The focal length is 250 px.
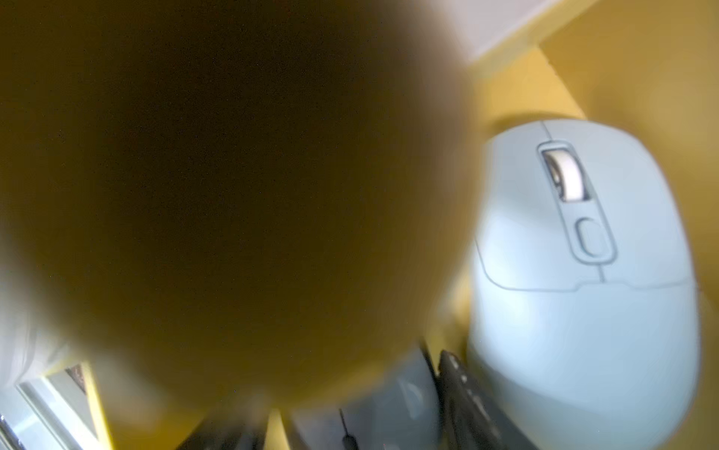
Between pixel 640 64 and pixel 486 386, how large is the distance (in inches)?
4.36

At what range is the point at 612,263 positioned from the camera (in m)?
0.077

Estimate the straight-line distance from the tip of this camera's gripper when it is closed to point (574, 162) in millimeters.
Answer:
104

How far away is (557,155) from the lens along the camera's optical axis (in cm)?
8.9

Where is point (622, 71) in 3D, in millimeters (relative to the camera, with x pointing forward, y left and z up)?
(86, -93, 48)

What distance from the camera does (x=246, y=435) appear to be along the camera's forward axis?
7.5 centimetres

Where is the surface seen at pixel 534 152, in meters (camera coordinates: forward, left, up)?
(0.089, -0.064, 0.023)

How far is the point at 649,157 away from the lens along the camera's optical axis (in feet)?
0.284

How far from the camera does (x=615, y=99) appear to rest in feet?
0.301

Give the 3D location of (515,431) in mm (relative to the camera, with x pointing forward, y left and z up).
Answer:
(61, -39, -47)

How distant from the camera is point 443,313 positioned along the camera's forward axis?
103mm

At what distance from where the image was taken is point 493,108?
112mm

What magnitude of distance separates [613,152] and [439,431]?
0.107m

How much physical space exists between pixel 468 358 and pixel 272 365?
0.244ft

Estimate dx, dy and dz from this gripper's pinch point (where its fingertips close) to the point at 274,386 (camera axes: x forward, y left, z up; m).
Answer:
(-0.009, 0.028, -0.001)

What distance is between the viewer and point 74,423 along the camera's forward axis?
0.513 feet

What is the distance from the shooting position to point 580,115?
0.349ft

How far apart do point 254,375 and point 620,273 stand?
0.118 metres

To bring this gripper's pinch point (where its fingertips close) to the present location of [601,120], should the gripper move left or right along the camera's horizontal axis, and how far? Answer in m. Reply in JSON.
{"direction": "right", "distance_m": 0.097}

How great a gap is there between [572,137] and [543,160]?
1.2cm

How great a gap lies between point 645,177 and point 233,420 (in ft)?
0.478
